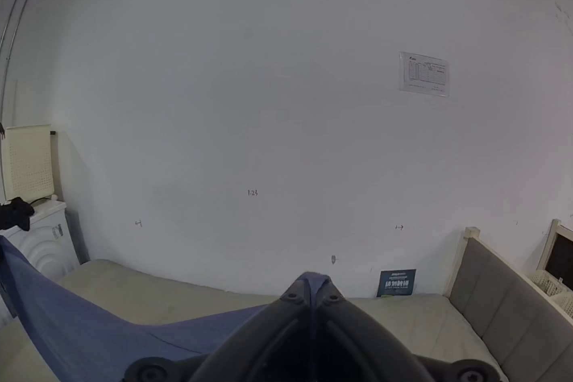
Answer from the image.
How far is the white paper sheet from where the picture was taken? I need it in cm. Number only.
78.5

